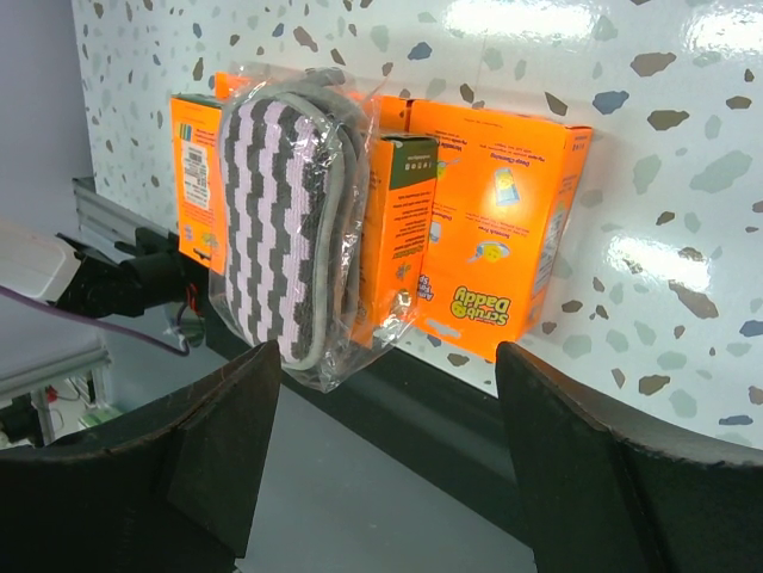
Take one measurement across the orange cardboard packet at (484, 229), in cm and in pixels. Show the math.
Real size ≈ 15.0 cm
Edge pixels: (466, 349), (503, 113)
Apparent size = √((503 - 466)² + (349 - 113)²) = 239 px
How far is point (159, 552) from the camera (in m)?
0.072
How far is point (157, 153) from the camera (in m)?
0.565
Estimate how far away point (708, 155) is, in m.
0.246
